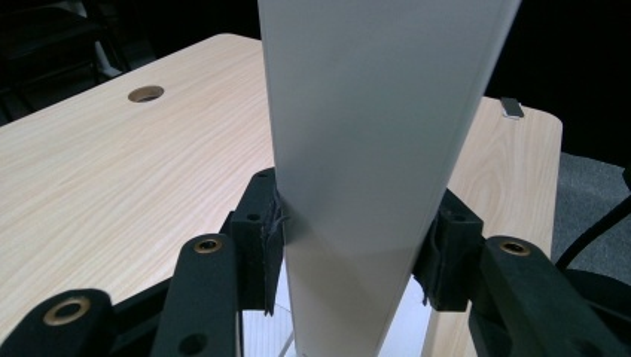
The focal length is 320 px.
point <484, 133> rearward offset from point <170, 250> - 119mm
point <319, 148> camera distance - 75mm
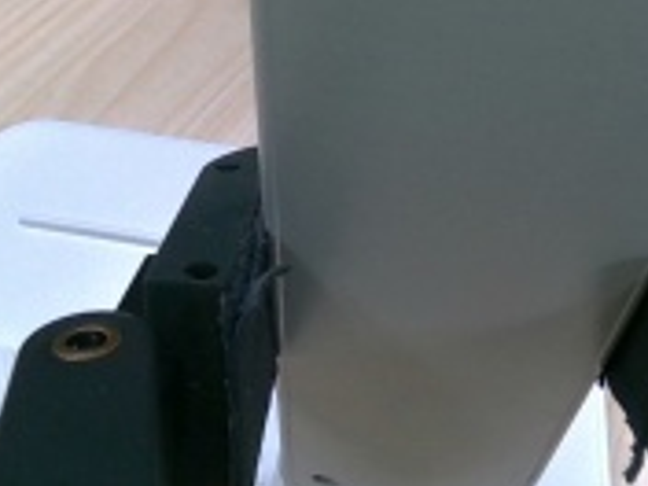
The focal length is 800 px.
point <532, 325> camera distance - 88mm
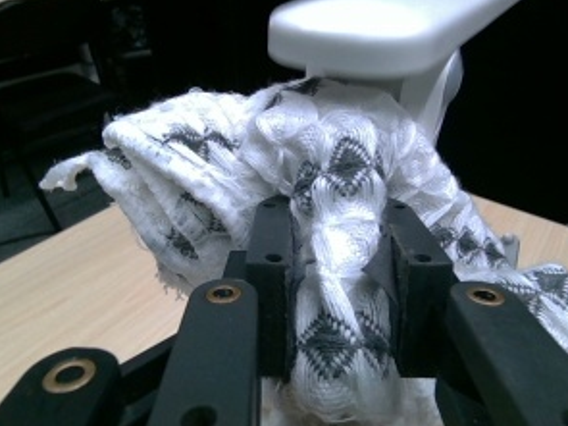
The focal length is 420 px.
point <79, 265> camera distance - 487mm
